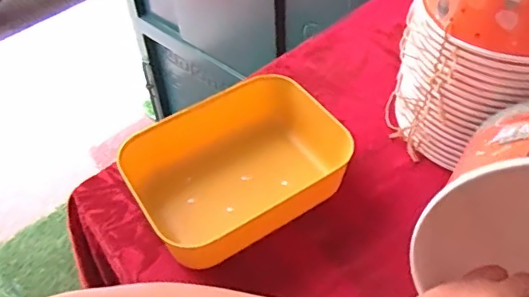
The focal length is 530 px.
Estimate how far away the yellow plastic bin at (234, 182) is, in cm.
49.3
